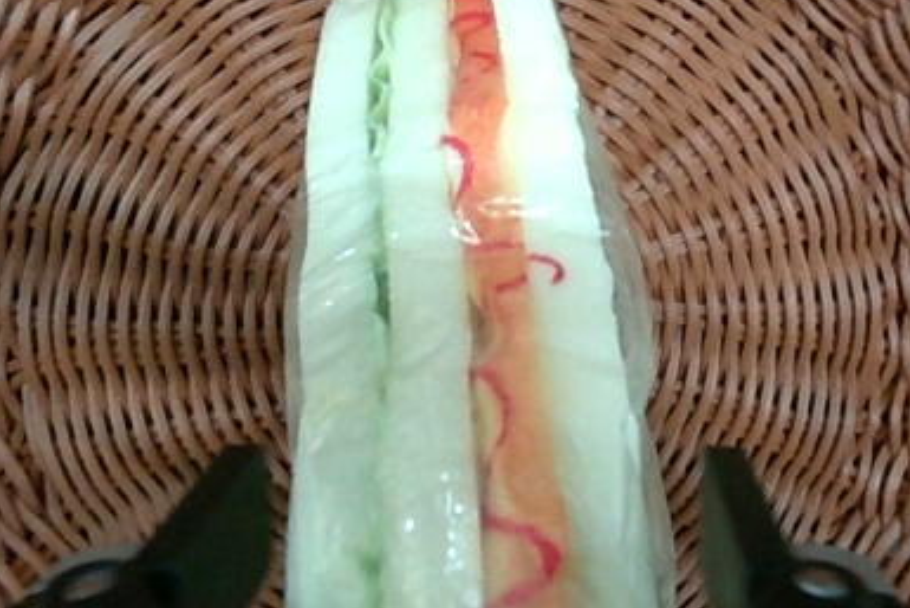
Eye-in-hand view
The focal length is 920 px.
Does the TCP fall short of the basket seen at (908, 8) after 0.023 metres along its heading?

yes

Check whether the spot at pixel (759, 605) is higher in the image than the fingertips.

no

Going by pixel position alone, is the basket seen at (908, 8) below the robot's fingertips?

no

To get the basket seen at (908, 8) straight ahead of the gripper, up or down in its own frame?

up

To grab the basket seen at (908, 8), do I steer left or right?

right

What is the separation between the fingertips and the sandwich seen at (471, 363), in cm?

4.5

